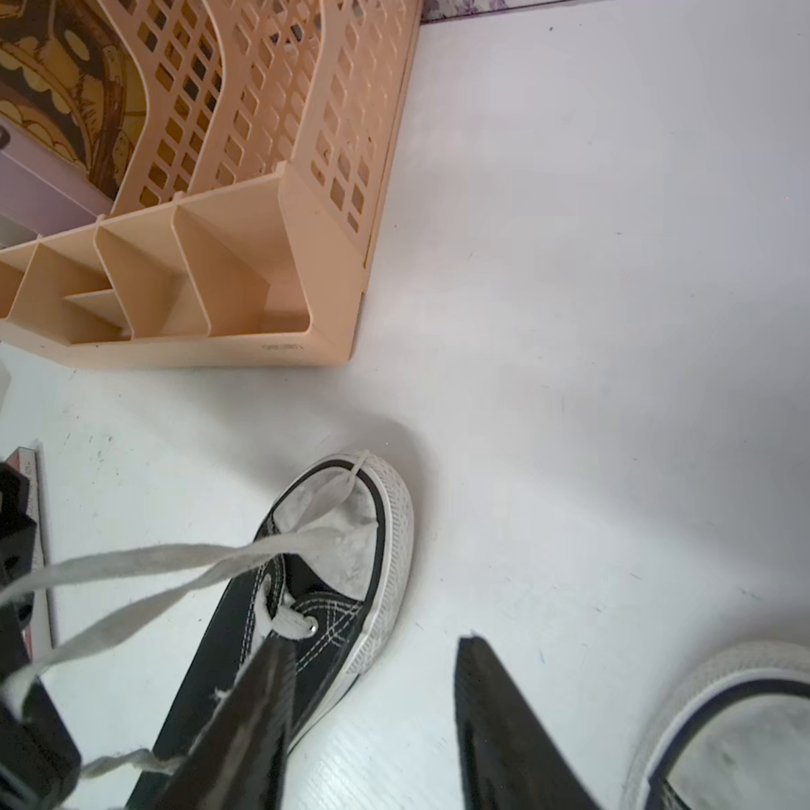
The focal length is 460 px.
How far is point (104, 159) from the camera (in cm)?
33.9
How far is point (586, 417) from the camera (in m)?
0.216
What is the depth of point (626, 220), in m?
0.237
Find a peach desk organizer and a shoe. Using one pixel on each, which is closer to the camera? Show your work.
Peach desk organizer: pixel (223, 268), depth ~ 30.3 cm
Shoe: pixel (322, 600), depth ~ 20.7 cm
Depths: 20.7 < 30.3
Answer: shoe
